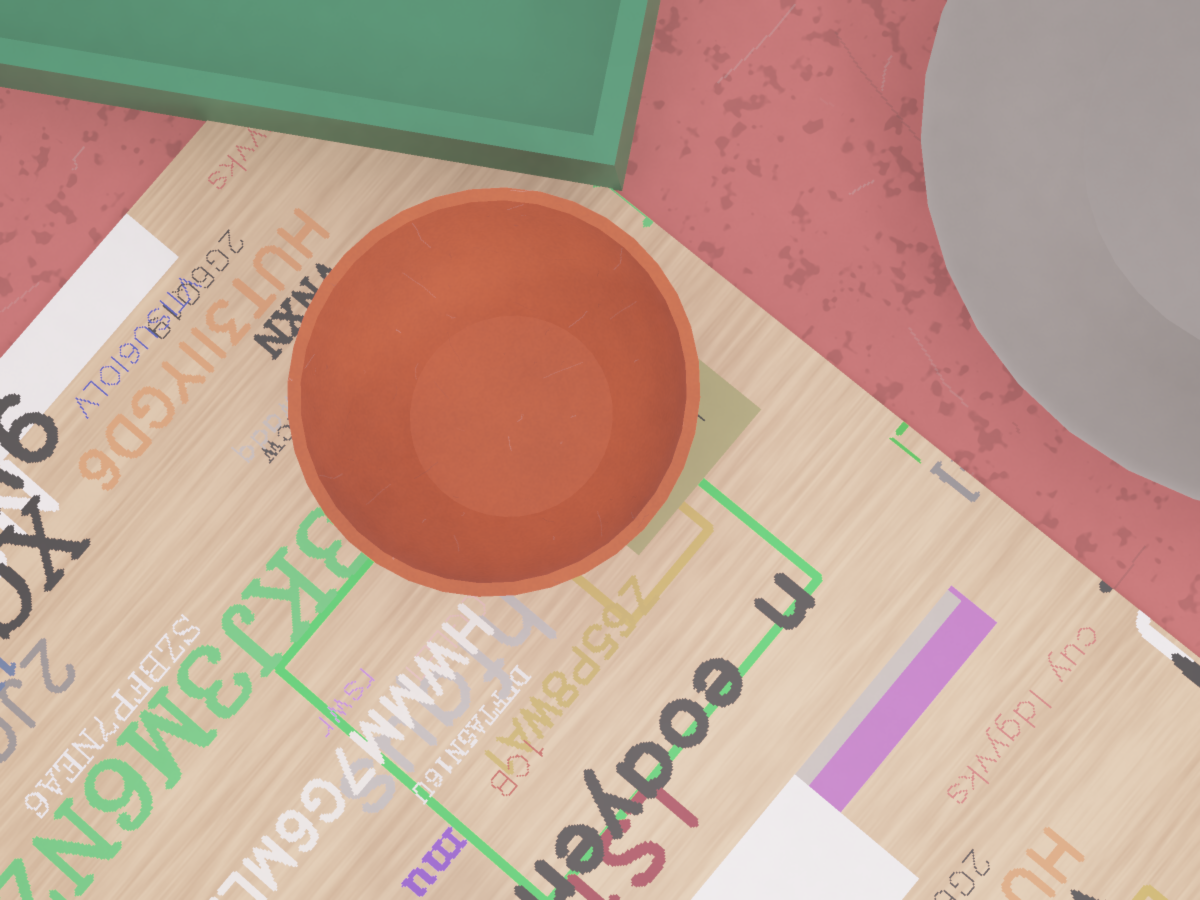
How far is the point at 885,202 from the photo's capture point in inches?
22.80

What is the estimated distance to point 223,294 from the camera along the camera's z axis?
1.933 feet

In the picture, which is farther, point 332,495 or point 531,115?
point 531,115

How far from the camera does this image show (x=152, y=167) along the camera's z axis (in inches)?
23.52

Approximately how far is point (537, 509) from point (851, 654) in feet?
0.264

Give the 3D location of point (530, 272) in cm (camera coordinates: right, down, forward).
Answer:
(-1.6, -4.2, 57.0)

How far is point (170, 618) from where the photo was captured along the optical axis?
0.577 metres

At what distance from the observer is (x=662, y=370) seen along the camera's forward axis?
1.826 feet

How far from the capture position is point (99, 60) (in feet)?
1.901

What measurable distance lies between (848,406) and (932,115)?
0.070 m

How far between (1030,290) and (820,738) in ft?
0.372

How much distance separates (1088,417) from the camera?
1.788 ft

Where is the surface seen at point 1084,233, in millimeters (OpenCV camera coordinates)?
(113, -51, 568)

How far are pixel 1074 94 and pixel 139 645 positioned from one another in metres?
0.257

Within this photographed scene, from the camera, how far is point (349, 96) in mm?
572

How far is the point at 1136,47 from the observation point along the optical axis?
576 millimetres

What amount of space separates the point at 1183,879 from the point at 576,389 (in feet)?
0.584

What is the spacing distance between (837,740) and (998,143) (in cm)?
14.3

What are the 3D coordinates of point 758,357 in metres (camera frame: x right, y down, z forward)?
(0.037, -0.022, 0.575)
